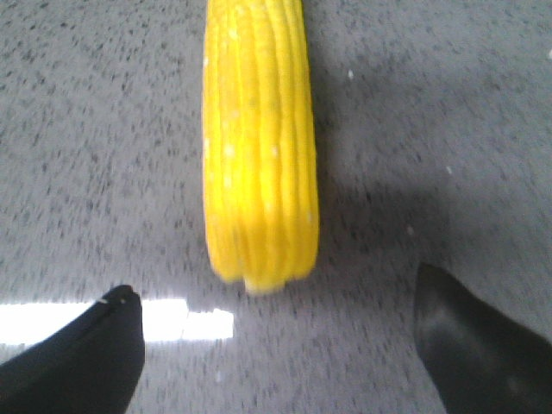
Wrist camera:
* **the corn lateral position vs fingertips (cm; count left as positive):** +0.9
* **Own-frame vertical gripper shift toward the corn:** up
* **the corn forward offset from the gripper tips along the approach axis (cm):** 7.0
